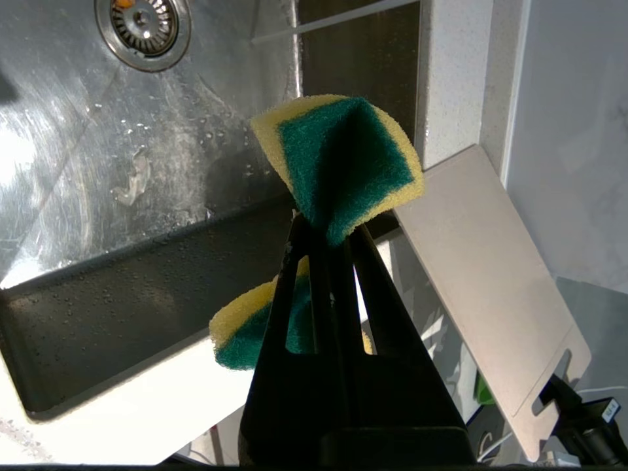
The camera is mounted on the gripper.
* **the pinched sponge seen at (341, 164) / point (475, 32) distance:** 58.4 centimetres
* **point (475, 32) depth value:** 60.0 centimetres
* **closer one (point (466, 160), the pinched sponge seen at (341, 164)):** The pinched sponge seen at (341, 164)
